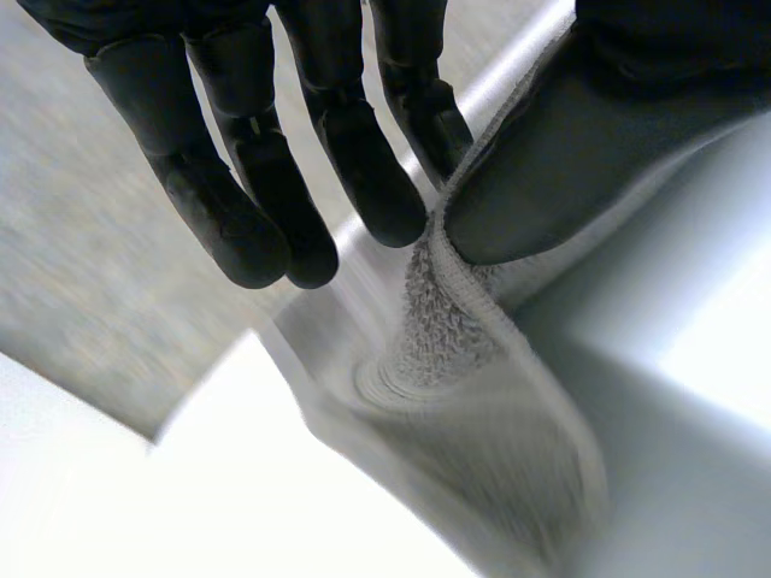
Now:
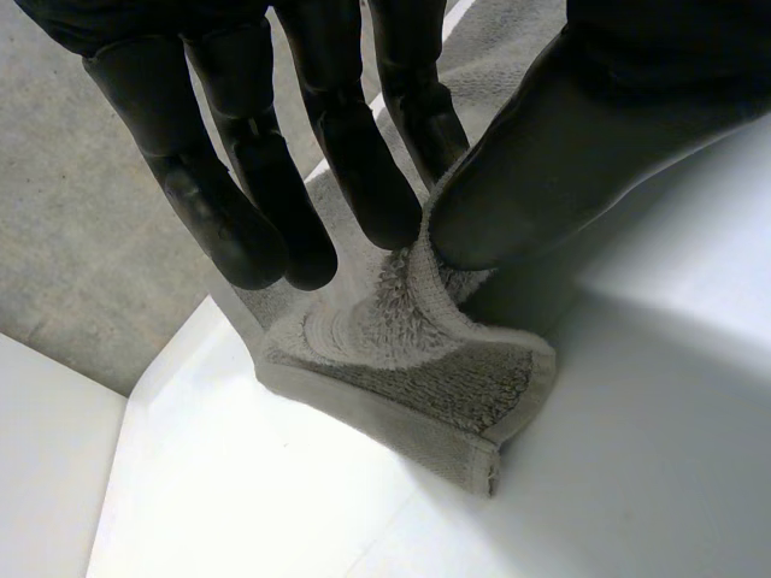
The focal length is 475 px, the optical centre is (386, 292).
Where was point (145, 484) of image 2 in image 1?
[171, 555]
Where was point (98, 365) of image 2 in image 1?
[126, 406]
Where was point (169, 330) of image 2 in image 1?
[200, 372]
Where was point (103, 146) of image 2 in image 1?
[145, 184]
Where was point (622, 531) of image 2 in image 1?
out of view
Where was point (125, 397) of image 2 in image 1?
[152, 441]
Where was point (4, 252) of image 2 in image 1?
[42, 289]
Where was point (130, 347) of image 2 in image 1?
[160, 388]
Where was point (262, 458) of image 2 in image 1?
[310, 553]
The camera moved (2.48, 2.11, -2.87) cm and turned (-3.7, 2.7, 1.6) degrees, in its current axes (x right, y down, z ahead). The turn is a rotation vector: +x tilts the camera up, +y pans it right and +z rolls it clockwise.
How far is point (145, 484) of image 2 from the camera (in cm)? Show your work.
In image 1: (171, 555)
Lens distortion: small
Corrected for the turn = (171, 555) rotated by (3.7, -2.7, -1.6) degrees = (158, 528)
Parallax in y = 528 - 484 = 44 px
Pixels from centre = 528 - 292 = 236 px
Depth = (focal length · move down - pixels from centre · move ahead) / parallax = (475 · 2.11 - 236 · (-2.87)) / 44 = (1002.25 - (-677.32)) / 44 = 1679.57 / 44 = 38.2 cm
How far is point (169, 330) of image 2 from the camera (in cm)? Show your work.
In image 1: (200, 372)
Lens distortion: small
Corrected for the turn = (200, 372) rotated by (3.7, -2.7, -1.6) degrees = (177, 348)
Parallax in y = 348 - 330 = 18 px
Pixels from centre = 348 - 292 = 56 px
Depth = (focal length · move down - pixels from centre · move ahead) / parallax = (475 · 2.11 - 56 · (-2.87)) / 18 = (1002.25 - (-160.72)) / 18 = 1162.97 / 18 = 64.6 cm
